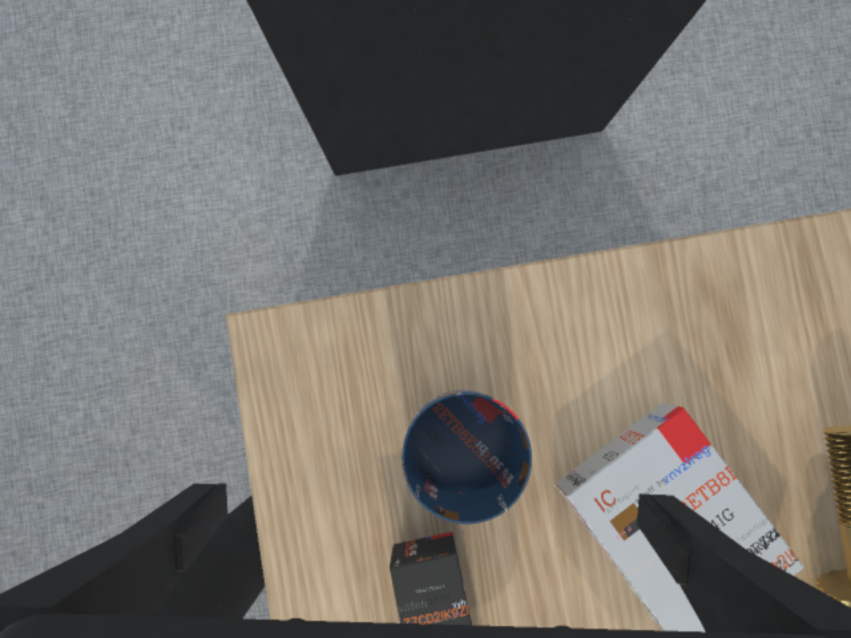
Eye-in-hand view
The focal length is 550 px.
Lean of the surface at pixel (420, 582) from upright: 90°
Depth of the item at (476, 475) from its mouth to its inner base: 0.046 m
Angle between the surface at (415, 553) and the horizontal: 90°
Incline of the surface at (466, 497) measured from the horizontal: 84°
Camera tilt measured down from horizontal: 86°
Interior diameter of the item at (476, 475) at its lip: 0.059 m
